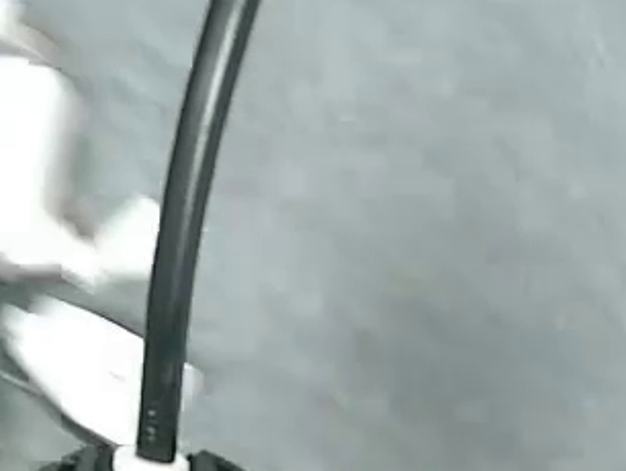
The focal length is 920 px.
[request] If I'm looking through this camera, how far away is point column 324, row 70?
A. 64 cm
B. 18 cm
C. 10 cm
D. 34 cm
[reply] D
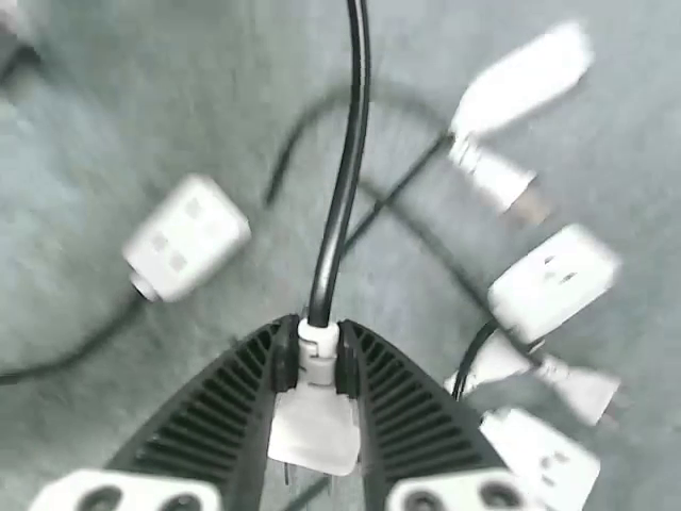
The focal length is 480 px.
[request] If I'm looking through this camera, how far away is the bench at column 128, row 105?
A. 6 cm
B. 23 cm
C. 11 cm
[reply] B
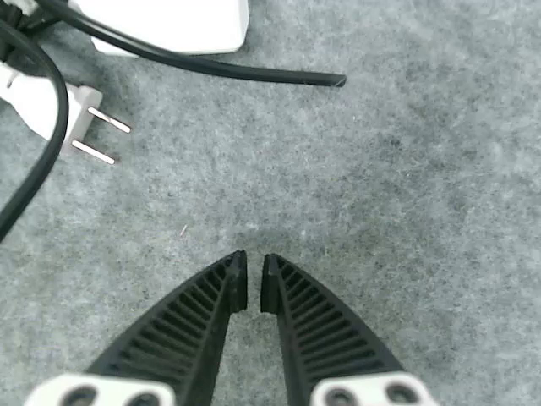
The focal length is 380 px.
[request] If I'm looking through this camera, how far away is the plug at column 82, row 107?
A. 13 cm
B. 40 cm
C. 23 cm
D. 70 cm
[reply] A
